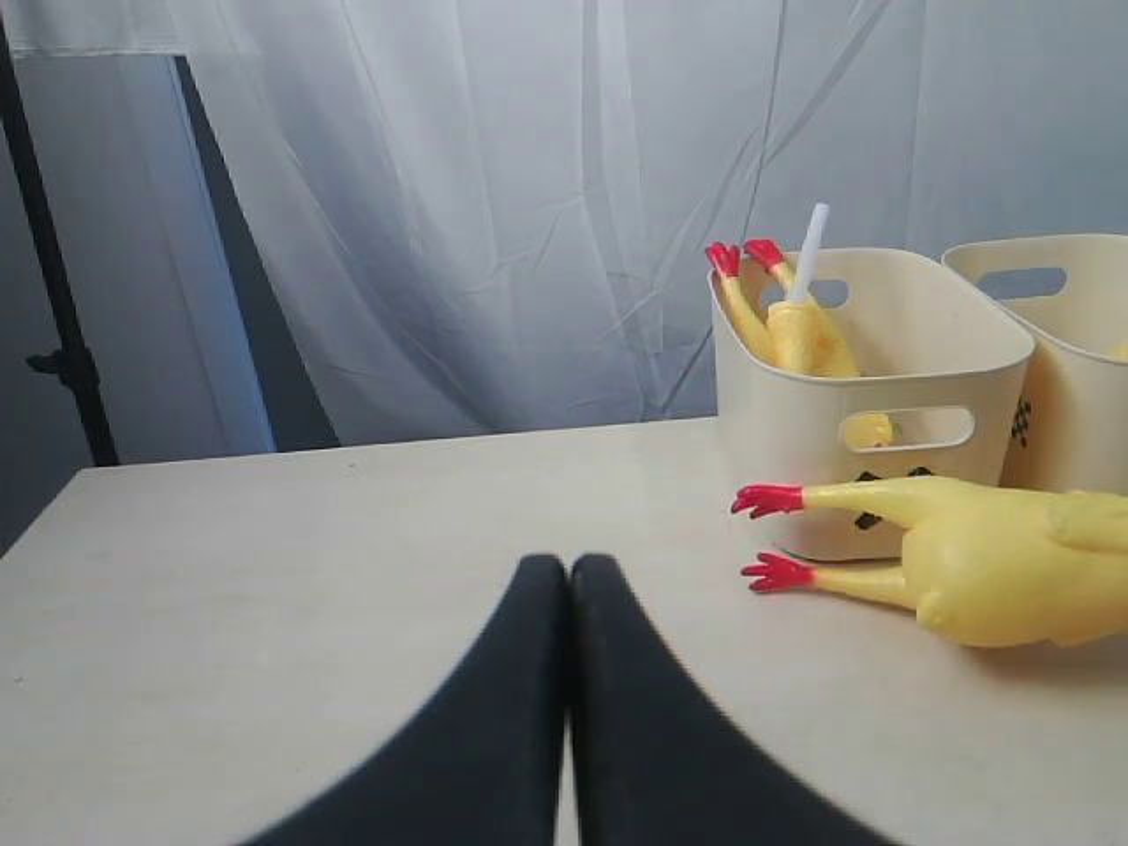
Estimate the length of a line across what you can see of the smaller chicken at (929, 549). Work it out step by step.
Actual size ≈ 8.4 cm
Edges: (929, 476), (929, 628)
Size in the image = 628 - 476 = 152 px
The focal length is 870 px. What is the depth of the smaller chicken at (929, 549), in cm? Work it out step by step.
Distance from the camera = focal length * actual size / size in the image = 870 * 8.4 / 152 = 48.1 cm
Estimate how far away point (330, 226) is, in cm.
92.3
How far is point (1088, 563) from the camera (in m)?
0.454
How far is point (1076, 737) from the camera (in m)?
0.450
